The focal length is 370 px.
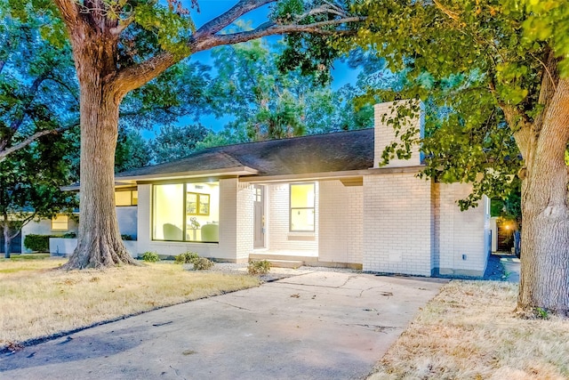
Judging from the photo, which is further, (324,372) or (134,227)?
(134,227)

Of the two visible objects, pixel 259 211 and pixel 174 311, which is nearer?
pixel 174 311

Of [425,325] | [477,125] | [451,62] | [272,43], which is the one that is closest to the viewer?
[425,325]

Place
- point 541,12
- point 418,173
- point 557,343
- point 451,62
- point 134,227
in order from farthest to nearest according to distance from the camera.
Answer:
point 134,227
point 418,173
point 451,62
point 557,343
point 541,12

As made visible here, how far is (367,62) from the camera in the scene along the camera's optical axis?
29.9 meters

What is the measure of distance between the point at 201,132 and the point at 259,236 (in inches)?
925

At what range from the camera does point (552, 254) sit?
15.8ft

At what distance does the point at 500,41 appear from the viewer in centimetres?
535

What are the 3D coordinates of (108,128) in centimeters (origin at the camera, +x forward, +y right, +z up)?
(970, -459, 160)

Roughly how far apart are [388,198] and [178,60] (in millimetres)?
6223

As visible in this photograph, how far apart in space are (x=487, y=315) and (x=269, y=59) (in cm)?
2556

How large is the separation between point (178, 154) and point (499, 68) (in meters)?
31.0

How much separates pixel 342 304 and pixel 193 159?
345 inches

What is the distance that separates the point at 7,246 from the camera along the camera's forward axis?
15.1m

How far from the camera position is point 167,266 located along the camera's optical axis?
994cm

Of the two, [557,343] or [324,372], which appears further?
[557,343]

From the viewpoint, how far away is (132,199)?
47.7ft

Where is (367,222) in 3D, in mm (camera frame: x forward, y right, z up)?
(9227, 2058, -792)

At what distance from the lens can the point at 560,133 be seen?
15.3 feet

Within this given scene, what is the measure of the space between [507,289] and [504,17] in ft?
15.5

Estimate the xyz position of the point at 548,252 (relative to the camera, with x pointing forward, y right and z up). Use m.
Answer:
(4.81, 3.41, -0.80)

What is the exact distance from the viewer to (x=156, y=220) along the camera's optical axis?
12.6 m

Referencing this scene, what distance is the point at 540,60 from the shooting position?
4.62m
